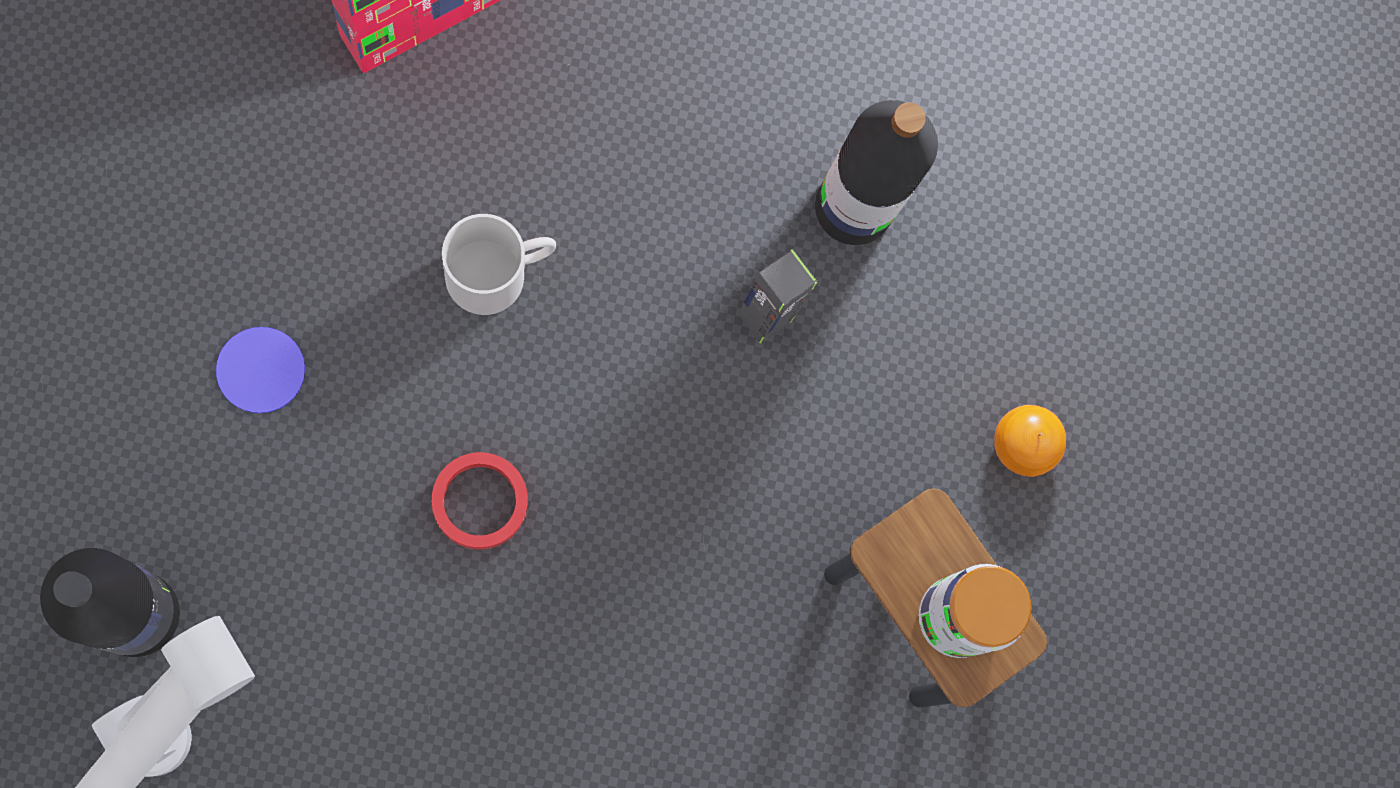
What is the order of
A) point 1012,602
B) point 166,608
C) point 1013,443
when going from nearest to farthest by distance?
point 1012,602 → point 166,608 → point 1013,443

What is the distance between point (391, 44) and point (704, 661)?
74.1 cm

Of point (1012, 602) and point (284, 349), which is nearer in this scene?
point (1012, 602)

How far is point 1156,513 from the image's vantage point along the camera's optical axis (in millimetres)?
2158

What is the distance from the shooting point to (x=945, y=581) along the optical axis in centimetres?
185.6

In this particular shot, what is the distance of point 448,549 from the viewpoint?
207.8 cm

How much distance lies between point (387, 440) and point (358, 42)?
419mm

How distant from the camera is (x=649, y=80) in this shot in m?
2.193

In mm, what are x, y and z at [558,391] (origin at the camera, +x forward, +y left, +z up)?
(2120, 152, 3)

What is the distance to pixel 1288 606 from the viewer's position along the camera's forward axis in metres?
2.153

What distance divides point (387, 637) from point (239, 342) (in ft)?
1.148

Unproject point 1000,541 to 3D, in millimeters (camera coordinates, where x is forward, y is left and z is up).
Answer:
(2136, -325, -159)

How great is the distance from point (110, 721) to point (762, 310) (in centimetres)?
76.1

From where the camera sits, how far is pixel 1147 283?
2.205 m

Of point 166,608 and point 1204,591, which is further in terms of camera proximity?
point 1204,591

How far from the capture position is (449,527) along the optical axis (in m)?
2.059

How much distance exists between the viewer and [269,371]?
2090 mm
